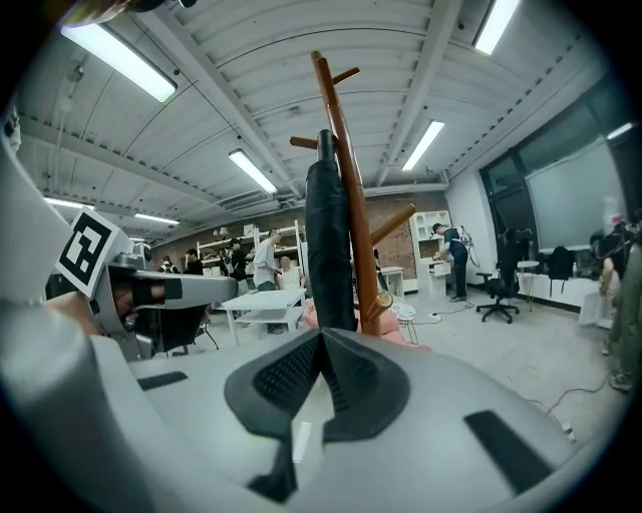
How far from the camera would you say the spot at pixel [415, 316] is? In feet, please. No need to be exact. Digits only.
=> 6
Is the spot at pixel [192, 220] further back in the scene than the umbrella at [328, 240]?
=> Yes.
What distance is the spot at pixel [260, 253] from the camera at? In feet, please. No need to be exact. Digits only.
=> 7
Along the viewing direction, how far away is the spot at pixel [215, 220]? In feet, please. No need to be exact. Digits only.
=> 11
